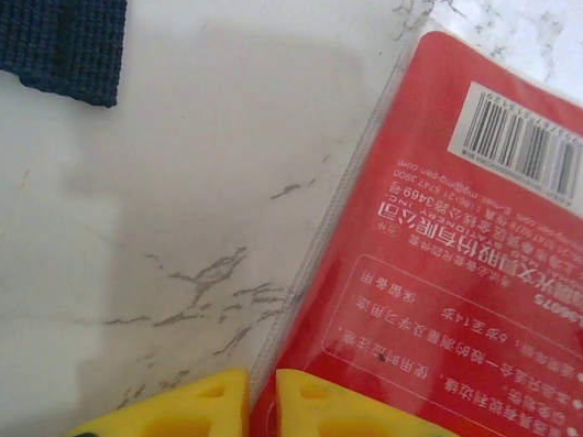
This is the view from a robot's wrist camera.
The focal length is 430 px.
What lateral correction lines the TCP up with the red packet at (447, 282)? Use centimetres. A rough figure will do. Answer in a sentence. Taken left-right from the claw, the red packet at (447, 282) is located 4 cm to the right.
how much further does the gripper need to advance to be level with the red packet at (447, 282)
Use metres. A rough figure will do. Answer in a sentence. The forward offset of the red packet at (447, 282) from the gripper's fingertips along the gripper's axis is 0.02 m.
